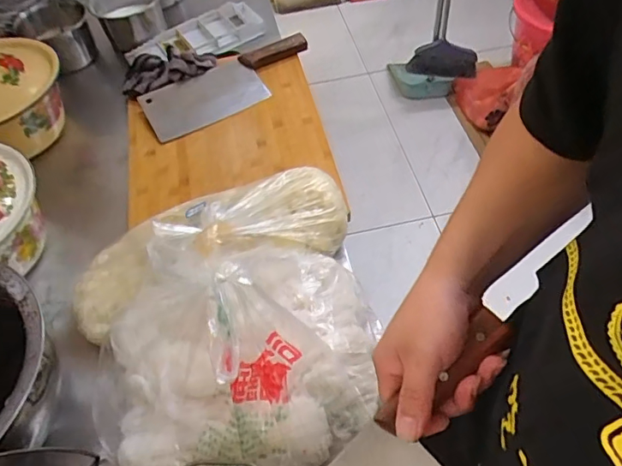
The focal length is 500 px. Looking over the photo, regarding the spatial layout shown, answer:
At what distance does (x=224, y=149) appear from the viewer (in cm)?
73.1

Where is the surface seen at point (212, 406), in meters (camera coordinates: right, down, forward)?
(-0.100, 0.176, 0.510)

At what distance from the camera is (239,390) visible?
46.1cm

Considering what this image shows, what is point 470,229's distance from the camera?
0.387 meters

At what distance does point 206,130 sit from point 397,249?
958mm

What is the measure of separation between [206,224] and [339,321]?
18.3 centimetres

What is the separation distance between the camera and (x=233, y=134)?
0.741m

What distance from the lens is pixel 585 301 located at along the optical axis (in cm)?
23.7

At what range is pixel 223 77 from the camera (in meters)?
0.817

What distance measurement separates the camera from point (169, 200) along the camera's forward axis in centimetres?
70.5

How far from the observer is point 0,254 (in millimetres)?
585

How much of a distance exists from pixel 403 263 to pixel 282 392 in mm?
1107

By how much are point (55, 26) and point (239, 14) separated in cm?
32.0

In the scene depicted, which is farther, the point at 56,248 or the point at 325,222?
the point at 56,248

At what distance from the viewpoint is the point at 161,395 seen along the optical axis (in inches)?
19.85

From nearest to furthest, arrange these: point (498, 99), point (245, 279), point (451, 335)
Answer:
point (451, 335) < point (245, 279) < point (498, 99)

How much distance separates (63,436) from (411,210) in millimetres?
1446

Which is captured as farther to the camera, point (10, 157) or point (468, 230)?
point (10, 157)

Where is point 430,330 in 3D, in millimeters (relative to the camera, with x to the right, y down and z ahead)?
(87, 71, 366)

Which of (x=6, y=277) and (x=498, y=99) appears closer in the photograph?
(x=6, y=277)

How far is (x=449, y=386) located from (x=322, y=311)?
0.207 m

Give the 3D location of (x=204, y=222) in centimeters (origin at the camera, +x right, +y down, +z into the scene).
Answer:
(-11.8, -1.2, 55.6)

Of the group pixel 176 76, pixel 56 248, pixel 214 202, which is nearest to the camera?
pixel 214 202
